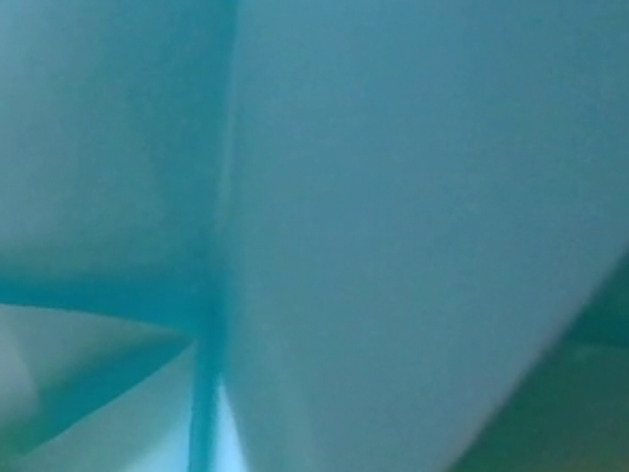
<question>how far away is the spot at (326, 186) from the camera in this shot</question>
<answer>Approximately 0.072 m</answer>
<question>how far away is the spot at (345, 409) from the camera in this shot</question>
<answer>Approximately 0.077 m</answer>
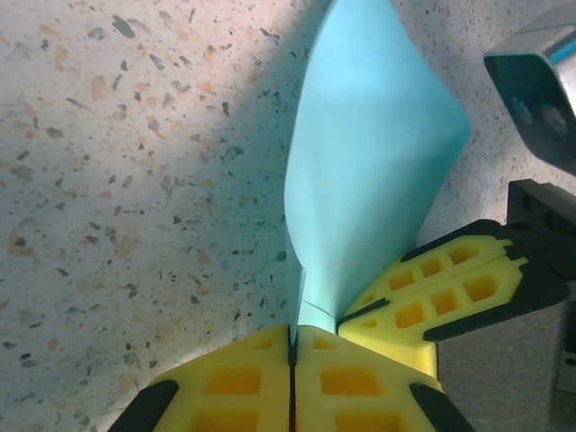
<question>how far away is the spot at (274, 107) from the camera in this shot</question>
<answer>Approximately 0.105 m</answer>
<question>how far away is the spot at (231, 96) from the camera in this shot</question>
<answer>Approximately 0.096 m</answer>
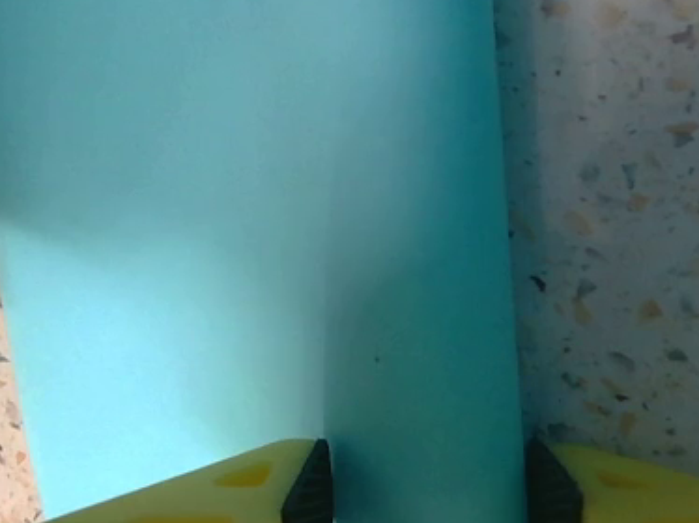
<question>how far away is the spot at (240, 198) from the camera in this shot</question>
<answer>Approximately 0.102 m</answer>
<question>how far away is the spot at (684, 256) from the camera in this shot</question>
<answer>Approximately 0.079 m</answer>
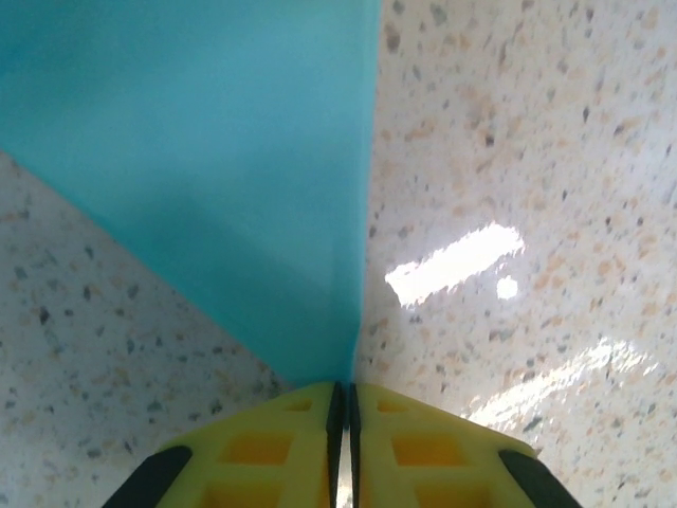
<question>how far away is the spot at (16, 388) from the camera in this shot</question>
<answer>Approximately 0.081 m</answer>
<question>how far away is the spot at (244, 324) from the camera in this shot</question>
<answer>Approximately 0.084 m</answer>
